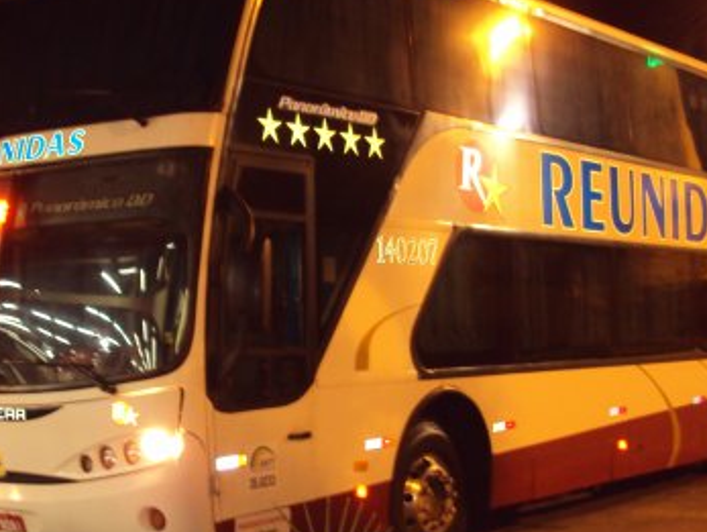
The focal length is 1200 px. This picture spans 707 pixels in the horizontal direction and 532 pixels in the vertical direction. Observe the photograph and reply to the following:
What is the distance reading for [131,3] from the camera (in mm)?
7977

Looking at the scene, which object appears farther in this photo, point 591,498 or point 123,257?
point 591,498

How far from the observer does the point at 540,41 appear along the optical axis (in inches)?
412

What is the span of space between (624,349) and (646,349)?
0.48m

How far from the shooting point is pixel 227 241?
6.97 metres

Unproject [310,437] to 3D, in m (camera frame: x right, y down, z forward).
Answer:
(-0.27, 1.08, 7.56)

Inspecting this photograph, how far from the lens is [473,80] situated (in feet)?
31.1

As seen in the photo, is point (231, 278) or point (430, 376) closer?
point (231, 278)

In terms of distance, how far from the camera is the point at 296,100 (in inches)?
303

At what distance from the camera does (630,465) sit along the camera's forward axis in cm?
1128

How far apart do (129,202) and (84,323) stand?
783 mm

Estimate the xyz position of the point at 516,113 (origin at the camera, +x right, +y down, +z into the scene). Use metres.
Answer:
(1.33, -1.25, 9.99)

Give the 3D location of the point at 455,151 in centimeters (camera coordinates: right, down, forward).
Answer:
(76, -85, 910)

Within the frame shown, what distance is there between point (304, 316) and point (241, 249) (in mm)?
786

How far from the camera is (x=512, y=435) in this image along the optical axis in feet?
31.2

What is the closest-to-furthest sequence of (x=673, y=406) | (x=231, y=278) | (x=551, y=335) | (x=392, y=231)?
(x=231, y=278) < (x=392, y=231) < (x=551, y=335) < (x=673, y=406)

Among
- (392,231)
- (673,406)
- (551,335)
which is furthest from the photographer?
(673,406)

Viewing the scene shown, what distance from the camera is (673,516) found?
11.6 metres

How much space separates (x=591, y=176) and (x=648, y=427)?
251 centimetres

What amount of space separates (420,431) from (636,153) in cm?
444

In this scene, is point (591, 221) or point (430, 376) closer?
point (430, 376)

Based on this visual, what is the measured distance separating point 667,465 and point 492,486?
3.49m

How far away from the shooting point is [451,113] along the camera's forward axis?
30.0ft
